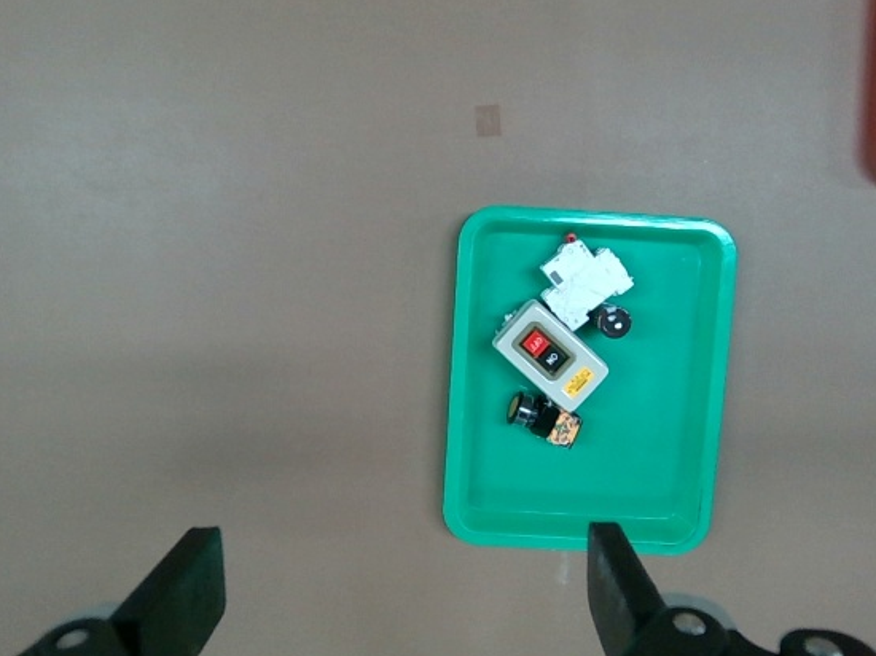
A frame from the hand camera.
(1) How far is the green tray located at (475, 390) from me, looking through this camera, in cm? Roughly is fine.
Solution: 62 cm from the camera.
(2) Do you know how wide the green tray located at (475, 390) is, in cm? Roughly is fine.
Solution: Around 26 cm across.
